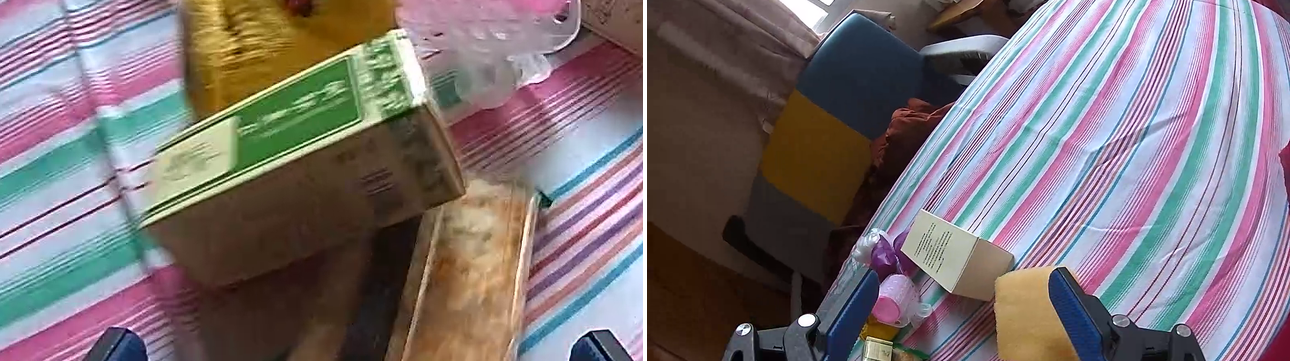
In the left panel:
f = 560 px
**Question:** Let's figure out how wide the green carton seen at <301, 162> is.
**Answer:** 1.6 inches

